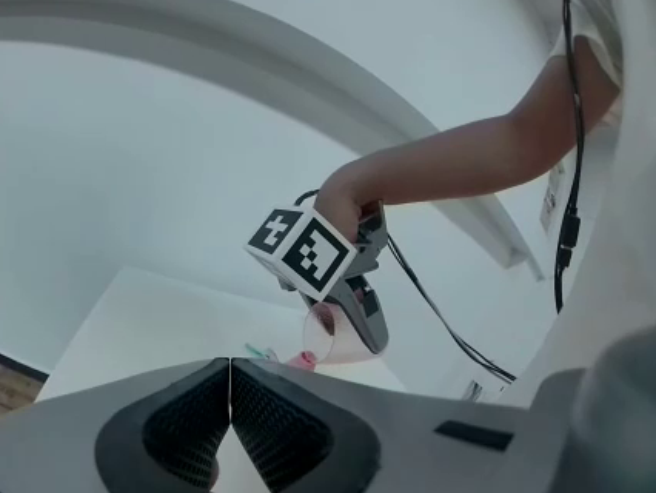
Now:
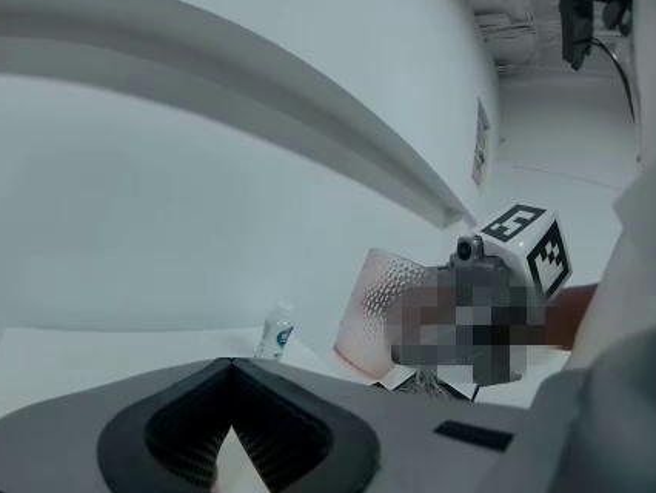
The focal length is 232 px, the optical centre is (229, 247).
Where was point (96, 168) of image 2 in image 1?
[227, 155]
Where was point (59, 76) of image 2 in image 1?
[207, 76]
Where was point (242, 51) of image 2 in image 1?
[354, 81]
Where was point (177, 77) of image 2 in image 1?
[299, 94]
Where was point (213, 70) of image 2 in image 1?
[327, 91]
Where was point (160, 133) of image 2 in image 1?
[281, 136]
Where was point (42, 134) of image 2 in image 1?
[188, 120]
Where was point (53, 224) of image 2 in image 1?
[184, 191]
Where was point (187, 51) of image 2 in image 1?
[308, 73]
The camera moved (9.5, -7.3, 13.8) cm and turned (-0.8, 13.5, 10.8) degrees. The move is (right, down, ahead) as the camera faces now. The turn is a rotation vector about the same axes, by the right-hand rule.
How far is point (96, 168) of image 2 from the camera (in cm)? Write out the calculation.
Same point in image 1: (227, 155)
Lens distortion: too large to triangulate
Depth ≈ 46.0 cm
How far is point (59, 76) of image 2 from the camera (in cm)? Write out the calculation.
Same point in image 1: (207, 76)
Lens distortion: too large to triangulate
Depth ≈ 36.8 cm
